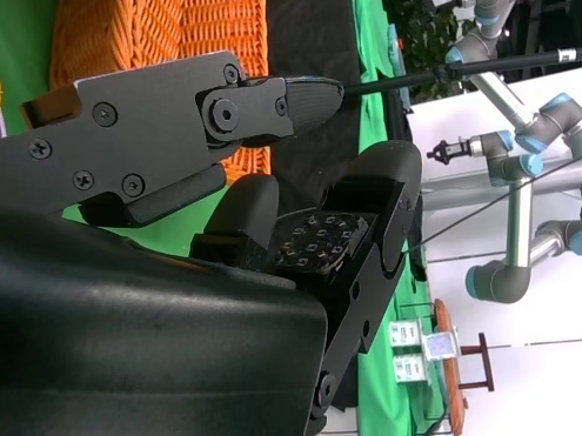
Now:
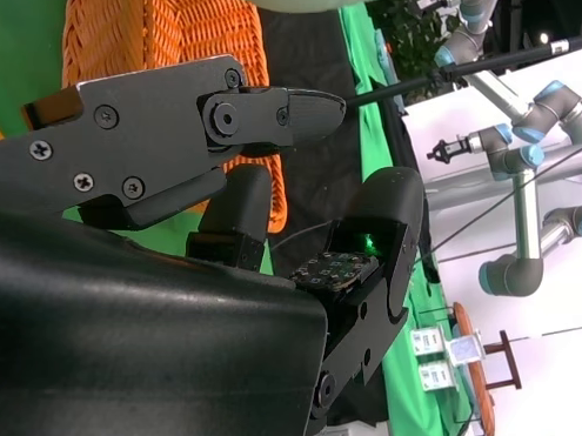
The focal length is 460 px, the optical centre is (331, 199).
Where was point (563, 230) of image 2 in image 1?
[554, 243]
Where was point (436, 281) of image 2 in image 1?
[423, 279]
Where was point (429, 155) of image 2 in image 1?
[429, 154]
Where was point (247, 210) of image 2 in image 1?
moved
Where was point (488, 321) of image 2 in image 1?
[469, 325]
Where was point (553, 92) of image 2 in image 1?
[559, 104]
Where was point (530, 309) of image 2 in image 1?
[514, 317]
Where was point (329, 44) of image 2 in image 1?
[339, 30]
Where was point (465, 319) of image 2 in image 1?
[444, 316]
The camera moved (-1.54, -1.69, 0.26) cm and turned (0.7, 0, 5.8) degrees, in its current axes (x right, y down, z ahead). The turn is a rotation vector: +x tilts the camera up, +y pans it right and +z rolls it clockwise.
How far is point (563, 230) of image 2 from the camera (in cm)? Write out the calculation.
Same point in image 1: (554, 243)
Lens distortion: small
Without the rotation = (554, 243) rotated by (-0.7, 0, -5.8) degrees = (558, 226)
Disparity in x = 558 - 563 = -5 px, too small to triangulate
Estimated depth ≈ 162.9 cm
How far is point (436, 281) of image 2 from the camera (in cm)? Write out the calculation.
Same point in image 1: (423, 279)
Lens distortion: small
Without the rotation = (423, 279) rotated by (-0.7, 0, -5.8) degrees = (431, 275)
Disparity in y = 275 - 281 = -6 px, too small to triangulate
Estimated depth ≈ 144.8 cm
